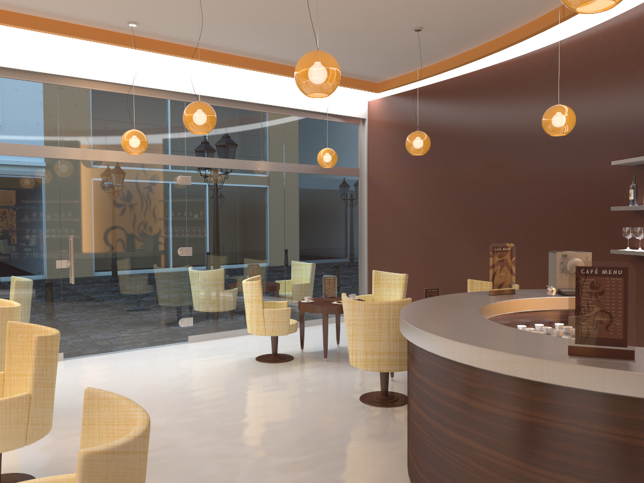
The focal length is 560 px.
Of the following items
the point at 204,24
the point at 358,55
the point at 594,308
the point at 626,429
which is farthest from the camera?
the point at 358,55

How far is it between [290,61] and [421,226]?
3165 millimetres

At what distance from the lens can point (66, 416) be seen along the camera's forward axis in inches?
193

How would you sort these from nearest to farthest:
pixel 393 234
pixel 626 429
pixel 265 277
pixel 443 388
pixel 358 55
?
pixel 626 429
pixel 443 388
pixel 358 55
pixel 265 277
pixel 393 234

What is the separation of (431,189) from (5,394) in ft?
20.8

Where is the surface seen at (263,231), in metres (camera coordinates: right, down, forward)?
(-0.91, -0.15, 8.59)

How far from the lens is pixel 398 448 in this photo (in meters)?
4.17

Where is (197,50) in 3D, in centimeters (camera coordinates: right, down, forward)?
(-164, -251, 733)

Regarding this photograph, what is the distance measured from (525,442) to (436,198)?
20.4ft

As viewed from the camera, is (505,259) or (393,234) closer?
(505,259)

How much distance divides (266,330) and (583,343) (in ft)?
15.1

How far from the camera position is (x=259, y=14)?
616 cm

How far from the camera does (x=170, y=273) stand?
7731 mm

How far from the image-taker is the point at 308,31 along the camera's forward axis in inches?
265

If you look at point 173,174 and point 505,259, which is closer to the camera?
point 505,259

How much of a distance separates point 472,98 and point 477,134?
521mm

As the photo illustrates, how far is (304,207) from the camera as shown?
905cm

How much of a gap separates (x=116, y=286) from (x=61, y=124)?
84.0 inches

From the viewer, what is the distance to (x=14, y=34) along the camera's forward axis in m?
6.43

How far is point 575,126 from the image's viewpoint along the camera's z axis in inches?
248

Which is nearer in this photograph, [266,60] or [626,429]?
[626,429]

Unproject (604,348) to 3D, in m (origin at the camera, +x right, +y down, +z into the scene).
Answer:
(1.22, 0.46, 2.40)

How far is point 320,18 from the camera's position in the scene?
630 cm
